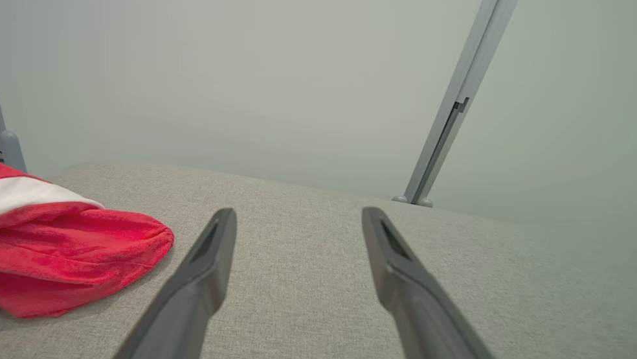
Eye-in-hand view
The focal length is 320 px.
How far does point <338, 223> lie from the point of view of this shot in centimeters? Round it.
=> 40 cm
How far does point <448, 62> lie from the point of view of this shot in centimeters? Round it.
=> 67 cm
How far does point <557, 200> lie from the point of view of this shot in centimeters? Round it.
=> 84 cm
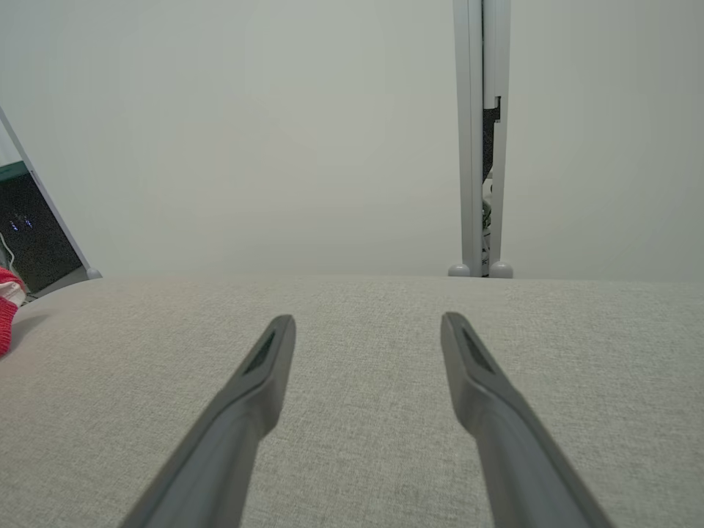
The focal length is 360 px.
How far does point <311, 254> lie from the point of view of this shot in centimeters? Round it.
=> 74 cm
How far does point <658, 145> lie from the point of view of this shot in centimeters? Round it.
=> 47 cm
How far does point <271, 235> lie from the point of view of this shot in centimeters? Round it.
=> 74 cm
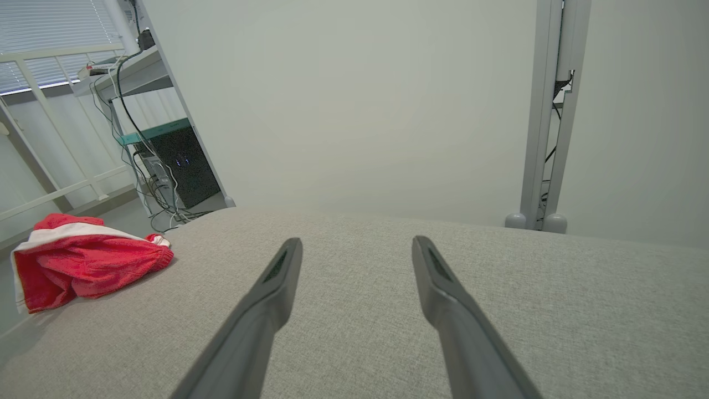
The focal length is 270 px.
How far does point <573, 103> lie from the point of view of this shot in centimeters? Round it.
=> 44 cm
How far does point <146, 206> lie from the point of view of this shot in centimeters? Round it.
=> 174 cm
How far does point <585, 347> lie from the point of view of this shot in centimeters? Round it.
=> 17 cm
